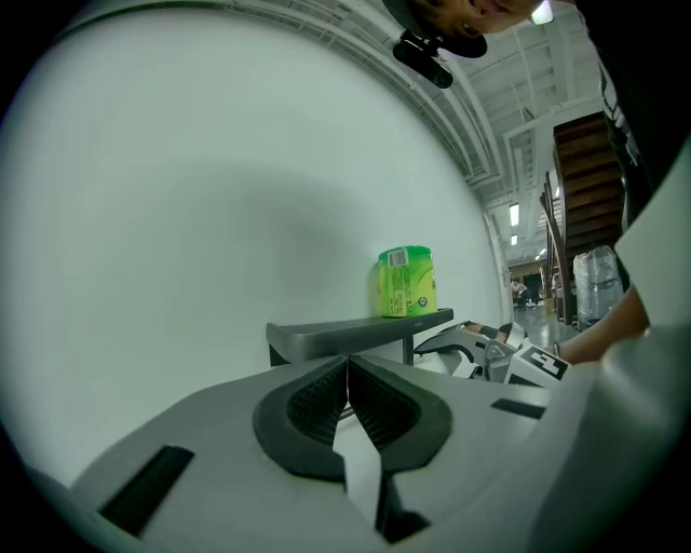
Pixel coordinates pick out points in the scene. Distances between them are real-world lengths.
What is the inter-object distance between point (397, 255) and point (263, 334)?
0.671ft

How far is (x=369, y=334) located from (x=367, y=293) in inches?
5.25

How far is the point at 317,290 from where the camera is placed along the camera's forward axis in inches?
8.31

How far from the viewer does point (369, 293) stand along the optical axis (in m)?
0.265

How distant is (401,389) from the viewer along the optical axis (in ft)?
0.198

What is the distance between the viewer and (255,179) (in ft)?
0.587

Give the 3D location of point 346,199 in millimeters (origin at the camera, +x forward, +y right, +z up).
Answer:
(269, 0, 134)

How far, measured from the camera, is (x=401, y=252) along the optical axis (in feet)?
0.757

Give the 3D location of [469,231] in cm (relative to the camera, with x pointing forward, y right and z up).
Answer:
(88.8, 79.3, 28.6)

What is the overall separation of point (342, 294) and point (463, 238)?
2.758ft

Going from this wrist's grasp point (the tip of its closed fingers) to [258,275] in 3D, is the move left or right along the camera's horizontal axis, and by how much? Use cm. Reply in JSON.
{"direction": "left", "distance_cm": 10.5}

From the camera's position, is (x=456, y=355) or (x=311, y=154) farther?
(x=311, y=154)

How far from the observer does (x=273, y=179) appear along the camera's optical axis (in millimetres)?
195

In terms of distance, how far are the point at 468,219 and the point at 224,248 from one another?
1.342m

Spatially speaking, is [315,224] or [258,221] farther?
[315,224]

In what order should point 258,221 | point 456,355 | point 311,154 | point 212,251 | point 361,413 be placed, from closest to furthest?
point 361,413 < point 212,251 < point 258,221 < point 456,355 < point 311,154

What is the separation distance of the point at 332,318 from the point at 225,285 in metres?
0.135

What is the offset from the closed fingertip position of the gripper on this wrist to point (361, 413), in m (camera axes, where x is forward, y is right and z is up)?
(-0.028, 0.001, -0.030)

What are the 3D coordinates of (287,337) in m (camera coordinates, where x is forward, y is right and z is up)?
(0.101, -0.039, -0.041)

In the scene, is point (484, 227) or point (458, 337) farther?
point (484, 227)

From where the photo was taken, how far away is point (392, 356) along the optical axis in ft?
0.892

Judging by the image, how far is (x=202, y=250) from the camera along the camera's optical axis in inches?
5.36

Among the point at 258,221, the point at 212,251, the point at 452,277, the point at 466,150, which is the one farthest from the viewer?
the point at 466,150

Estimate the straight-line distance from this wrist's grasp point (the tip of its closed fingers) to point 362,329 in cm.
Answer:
2.1

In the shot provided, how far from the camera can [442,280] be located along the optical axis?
456mm

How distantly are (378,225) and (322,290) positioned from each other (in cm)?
18.0

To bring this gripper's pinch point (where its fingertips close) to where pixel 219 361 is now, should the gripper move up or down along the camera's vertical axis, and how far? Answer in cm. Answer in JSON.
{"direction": "down", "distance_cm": 3.3}
